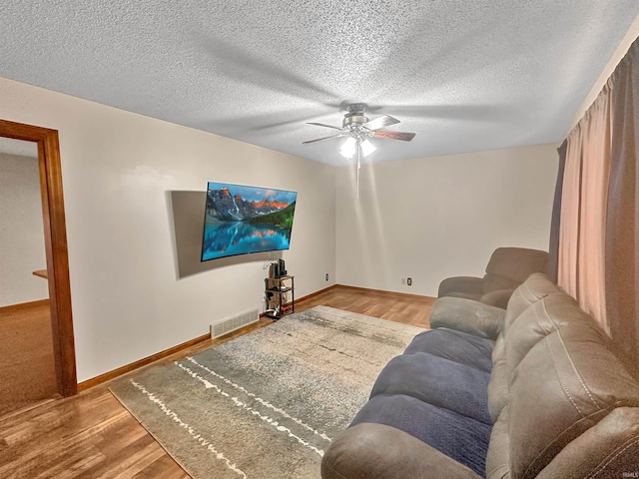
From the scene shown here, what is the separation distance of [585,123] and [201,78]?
2.74 m

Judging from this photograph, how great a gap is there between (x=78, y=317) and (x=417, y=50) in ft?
10.3

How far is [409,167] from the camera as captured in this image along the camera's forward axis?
4738 millimetres

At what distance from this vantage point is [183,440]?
1779 mm

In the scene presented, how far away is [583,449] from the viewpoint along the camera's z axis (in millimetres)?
676

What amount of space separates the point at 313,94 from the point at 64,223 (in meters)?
2.17

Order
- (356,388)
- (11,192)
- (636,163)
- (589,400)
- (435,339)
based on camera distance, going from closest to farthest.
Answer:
(589,400)
(636,163)
(435,339)
(356,388)
(11,192)

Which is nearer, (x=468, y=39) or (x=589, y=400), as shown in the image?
(x=589, y=400)

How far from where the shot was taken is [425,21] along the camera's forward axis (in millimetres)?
1377

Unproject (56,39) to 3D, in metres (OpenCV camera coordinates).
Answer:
(-1.39, -1.06, 1.50)

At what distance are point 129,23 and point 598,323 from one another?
2853 millimetres

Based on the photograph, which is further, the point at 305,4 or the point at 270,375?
the point at 270,375

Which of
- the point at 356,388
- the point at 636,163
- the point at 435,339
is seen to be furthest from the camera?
the point at 356,388

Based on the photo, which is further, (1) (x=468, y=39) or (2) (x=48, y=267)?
(2) (x=48, y=267)

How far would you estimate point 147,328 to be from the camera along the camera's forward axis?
9.07 ft

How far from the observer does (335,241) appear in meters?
5.57

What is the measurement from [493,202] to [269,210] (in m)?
3.22

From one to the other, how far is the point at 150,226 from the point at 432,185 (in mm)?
3982

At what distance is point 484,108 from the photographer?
2.48 m

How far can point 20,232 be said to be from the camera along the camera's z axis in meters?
4.45

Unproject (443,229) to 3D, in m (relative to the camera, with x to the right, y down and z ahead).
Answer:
(1.98, -0.17, 4.52)

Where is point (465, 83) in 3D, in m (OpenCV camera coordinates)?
(1.03, -1.10, 2.01)

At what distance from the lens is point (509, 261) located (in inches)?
122
